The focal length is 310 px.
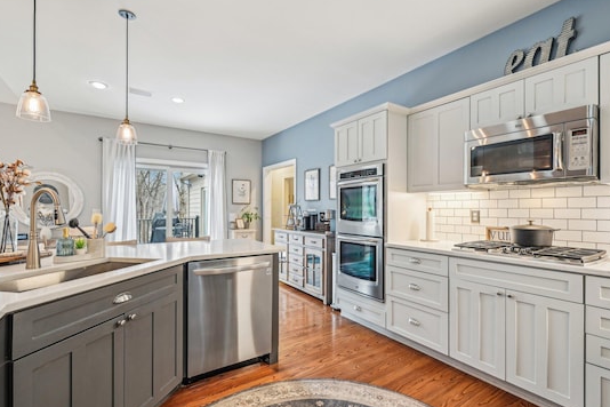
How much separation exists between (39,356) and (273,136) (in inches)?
210

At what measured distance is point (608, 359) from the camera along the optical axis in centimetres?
157

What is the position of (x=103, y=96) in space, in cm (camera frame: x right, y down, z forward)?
(-265, -141, 418)

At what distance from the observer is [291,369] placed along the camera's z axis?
7.86ft

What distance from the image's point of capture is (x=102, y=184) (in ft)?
16.5

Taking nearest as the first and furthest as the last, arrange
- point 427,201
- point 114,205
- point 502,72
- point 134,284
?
point 134,284 < point 502,72 < point 427,201 < point 114,205

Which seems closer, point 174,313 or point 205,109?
point 174,313

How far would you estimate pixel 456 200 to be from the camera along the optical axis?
2962 millimetres

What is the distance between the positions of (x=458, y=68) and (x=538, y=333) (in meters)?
2.34

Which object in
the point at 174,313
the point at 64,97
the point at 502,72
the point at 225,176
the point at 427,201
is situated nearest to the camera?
the point at 174,313

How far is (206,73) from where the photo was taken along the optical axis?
346 centimetres

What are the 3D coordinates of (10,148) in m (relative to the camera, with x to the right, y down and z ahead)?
(-4.09, -0.77, 4.45)

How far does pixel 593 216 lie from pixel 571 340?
3.03 feet

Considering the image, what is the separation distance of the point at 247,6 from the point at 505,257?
8.41ft

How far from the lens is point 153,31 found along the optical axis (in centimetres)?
267

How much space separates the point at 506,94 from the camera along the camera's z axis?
231cm

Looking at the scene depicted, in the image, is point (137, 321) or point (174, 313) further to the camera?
point (174, 313)

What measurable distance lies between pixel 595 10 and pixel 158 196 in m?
5.96

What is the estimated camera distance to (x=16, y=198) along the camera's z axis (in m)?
1.85

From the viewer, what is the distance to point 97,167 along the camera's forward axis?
5.02 metres

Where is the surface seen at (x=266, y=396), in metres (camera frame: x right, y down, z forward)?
(-0.25, 1.28, 2.05)

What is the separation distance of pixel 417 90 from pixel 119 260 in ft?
10.3

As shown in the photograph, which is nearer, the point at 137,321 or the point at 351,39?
the point at 137,321
